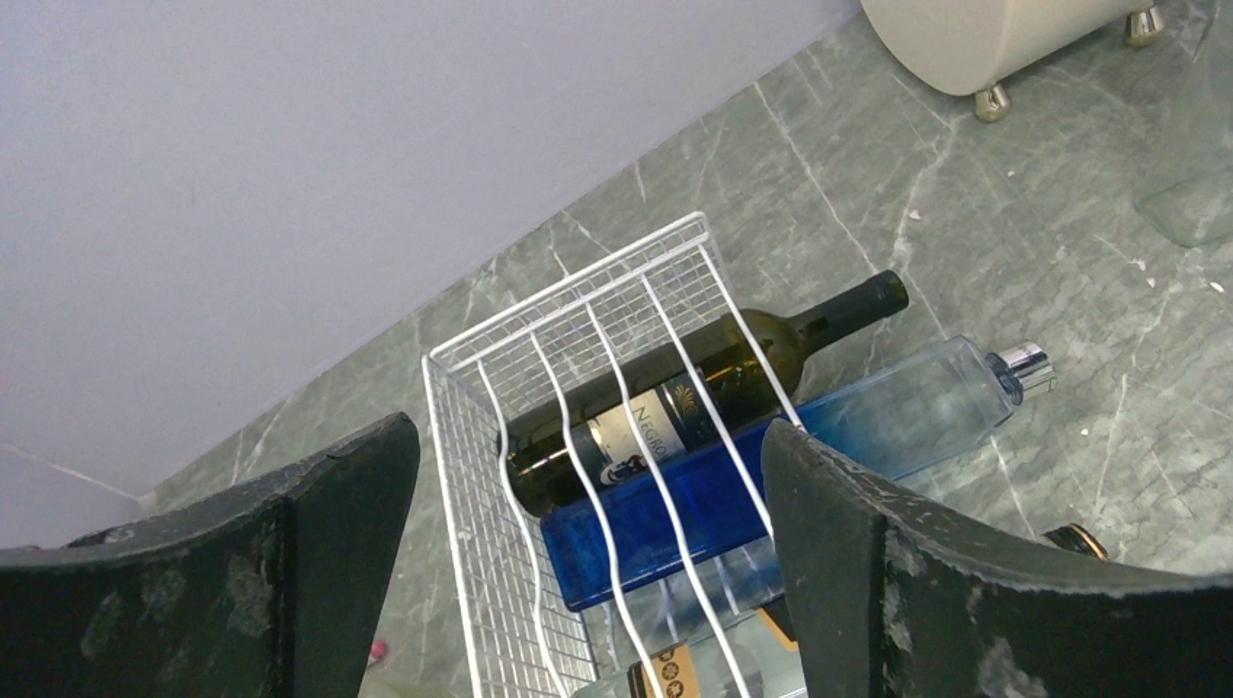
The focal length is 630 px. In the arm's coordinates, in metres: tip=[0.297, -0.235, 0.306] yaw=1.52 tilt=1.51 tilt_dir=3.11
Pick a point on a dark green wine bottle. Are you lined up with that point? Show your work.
Dark green wine bottle: pixel (684, 407)
Going straight down, the gripper lands at: (779, 649)
Gap right in the image ≈ -0.031 m
Gap up in the image ≈ 0.134 m
Image right, in the arm's axes = (cos(yaw), sin(yaw)) = (cos(1.52), sin(1.52)) = (0.051, 0.999)
Image up, in the arm's axes = (-sin(yaw), cos(yaw)) = (-0.999, 0.051)
Move = gap right × image right + gap up × image up = -0.031 × (0.051, 0.999) + 0.134 × (-0.999, 0.051) = (-0.135, -0.024) m
Goal = tip + move = (0.297, -0.235) + (-0.135, -0.024) = (0.162, -0.259) m
Length of the move = √((-0.135)² + (-0.024)²) = 0.137 m
Lined up (within 0.02 m)? 0.137 ≥ 0.02, so no
